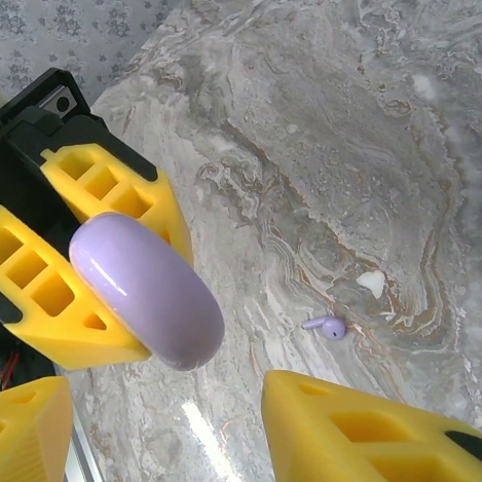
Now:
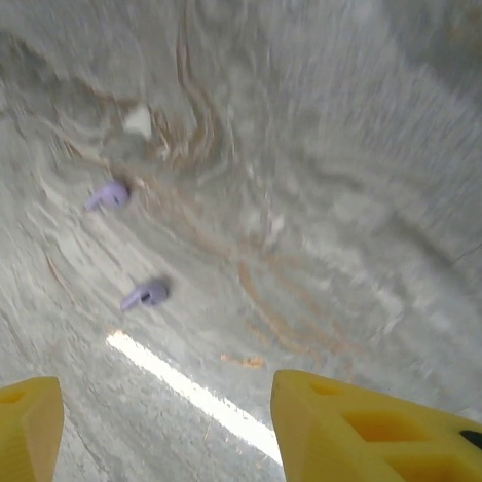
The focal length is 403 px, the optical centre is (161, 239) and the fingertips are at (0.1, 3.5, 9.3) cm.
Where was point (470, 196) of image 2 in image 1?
out of view
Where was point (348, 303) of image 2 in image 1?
out of view
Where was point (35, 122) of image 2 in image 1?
[277, 241]
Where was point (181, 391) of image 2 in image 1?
out of view
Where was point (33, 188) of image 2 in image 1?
[257, 289]
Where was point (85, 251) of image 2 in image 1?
[288, 358]
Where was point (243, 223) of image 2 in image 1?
[447, 404]
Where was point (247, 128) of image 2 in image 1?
[475, 331]
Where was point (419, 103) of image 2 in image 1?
out of view
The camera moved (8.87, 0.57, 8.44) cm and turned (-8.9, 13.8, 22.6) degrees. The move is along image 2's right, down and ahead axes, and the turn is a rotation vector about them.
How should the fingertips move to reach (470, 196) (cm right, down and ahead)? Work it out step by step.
Match in image 1: out of view, so can't triangulate
Depth ≈ 16.3 cm
Right of the camera ≈ 12.7 cm
Down from the camera ≈ -1.8 cm
Offset = (right, down, depth) − fingertips = (12.7, -1.8, 16.3) − (0.1, 3.5, 9.3) = (12.6, -5.3, 7.0) cm
Between the fingers? no
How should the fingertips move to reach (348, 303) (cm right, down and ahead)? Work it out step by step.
Match in image 1: out of view, so can't triangulate
Depth ≈ 18.2 cm
Right of the camera = (x − centre x) × depth ÷ focal length = (348 − 161) × 18.2 ÷ 403 = 8.4 cm
Down from the camera = (y − centre y) × depth ÷ focal length = (303 − 239) × 18.2 ÷ 403 = 2.9 cm
Offset = (right, down, depth) − fingertips = (8.4, 2.9, 18.2) − (0.1, 3.5, 9.3) = (8.3, -0.6, 8.9) cm
Between the fingers? no
